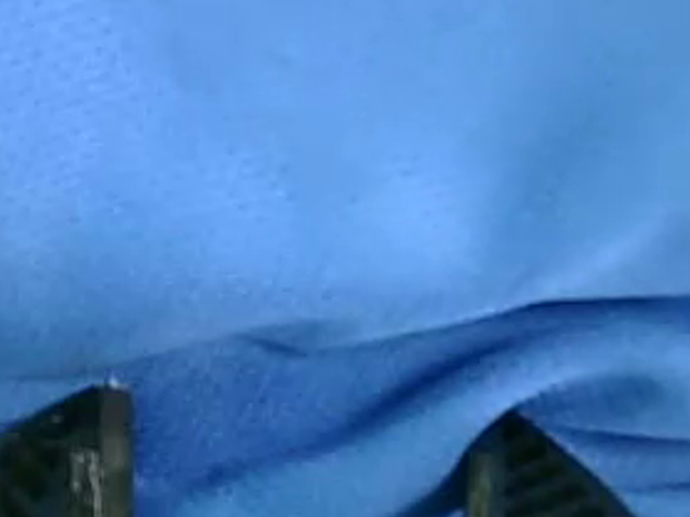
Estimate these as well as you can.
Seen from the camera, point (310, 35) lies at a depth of 0.094 m.
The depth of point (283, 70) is 0.094 m.
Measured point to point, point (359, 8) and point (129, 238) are 0.027 m apart.
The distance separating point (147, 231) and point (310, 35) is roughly 0.021 m.
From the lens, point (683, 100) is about 0.101 m away.
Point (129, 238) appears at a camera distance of 0.089 m.
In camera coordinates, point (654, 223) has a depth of 0.102 m.
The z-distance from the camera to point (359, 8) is 0.094 m.
